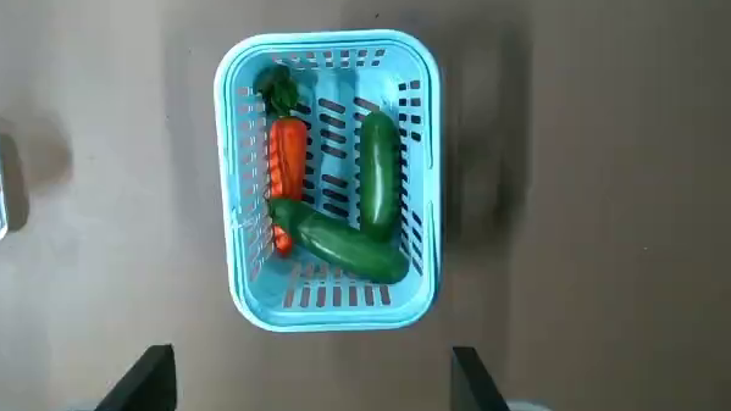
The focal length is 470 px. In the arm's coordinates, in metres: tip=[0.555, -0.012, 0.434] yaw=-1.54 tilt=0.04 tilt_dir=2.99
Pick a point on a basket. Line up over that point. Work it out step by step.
Basket: at (349, 73)
Going straight down, the gripper lands at: (338, 176)
Error right in the image: about 0.014 m
Error up in the image: about 0.123 m
Image right, in the arm's axes = (cos(yaw), sin(yaw)) = (cos(-1.54), sin(-1.54)) = (0.031, -1.000)
Image up, in the arm's axes = (-sin(yaw), cos(yaw)) = (1.000, 0.031)
Move = error right * image right + error up * image up = 0.014 * (0.031, -1.000) + 0.123 * (1.000, 0.031) = (0.123, -0.010) m
New position = tip + move = (0.555, -0.012) + (0.123, -0.010) = (0.678, -0.022) m
Length of the move = sqrt(0.123^2 + (-0.010)^2) = 0.123 m
Lined up before moving (within 0.02 m)? 0.123 >= 0.02, so no
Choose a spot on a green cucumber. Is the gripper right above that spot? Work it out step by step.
Green cucumber: at (325, 235)
Going straight down, the gripper lands at: (338, 176)
Error right in the image: about -0.014 m
Error up in the image: about -0.055 m
Image right, in the arm's axes = (cos(yaw), sin(yaw)) = (cos(-1.54), sin(-1.54)) = (0.031, -1.000)
Image up, in the arm's axes = (-sin(yaw), cos(yaw)) = (1.000, 0.031)
Move = error right * image right + error up * image up = -0.014 * (0.031, -1.000) + (-0.055) * (1.000, 0.031) = (-0.055, 0.012) m
New position = tip + move = (0.555, -0.012) + (-0.055, 0.012) = (0.500, 0.000) m
Length of the move = sqrt((-0.055)^2 + 0.012^2) = 0.056 m
Lined up (within 0.02 m)? 0.056 >= 0.02, so no
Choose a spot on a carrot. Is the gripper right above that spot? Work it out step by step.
Carrot: at (287, 142)
Going straight down, the gripper lands at: (338, 176)
Error right in the image: about -0.057 m
Error up in the image: about 0.045 m
Image right, in the arm's axes = (cos(yaw), sin(yaw)) = (cos(-1.54), sin(-1.54)) = (0.031, -1.000)
Image up, in the arm's axes = (-sin(yaw), cos(yaw)) = (1.000, 0.031)
Move = error right * image right + error up * image up = -0.057 * (0.031, -1.000) + 0.045 * (1.000, 0.031) = (0.043, 0.058) m
New position = tip + move = (0.555, -0.012) + (0.043, 0.058) = (0.598, 0.046) m
Length of the move = sqrt(0.043^2 + 0.058^2) = 0.072 m
Lined up (within 0.02 m)? 0.072 >= 0.02, so no
